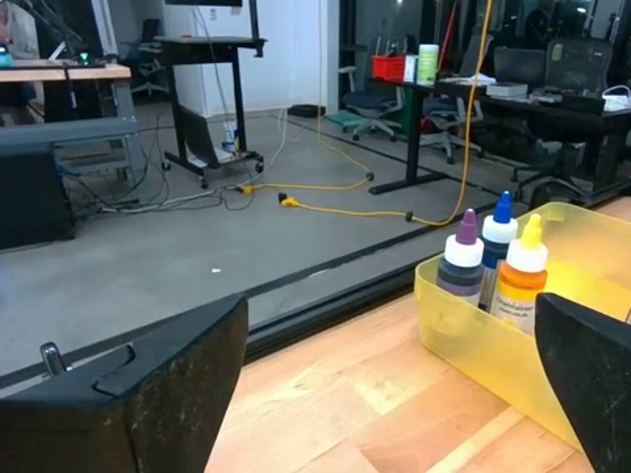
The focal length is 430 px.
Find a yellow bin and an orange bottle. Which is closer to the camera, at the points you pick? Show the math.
Yellow bin: at (609, 254), depth ≈ 45.3 cm
Orange bottle: at (522, 276), depth ≈ 30.2 cm
Compare the depths: 30.2 < 45.3
Answer: orange bottle
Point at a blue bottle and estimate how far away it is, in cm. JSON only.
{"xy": [498, 235], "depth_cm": 34.3}
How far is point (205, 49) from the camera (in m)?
2.560
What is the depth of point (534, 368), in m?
0.273
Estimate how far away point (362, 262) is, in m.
2.026
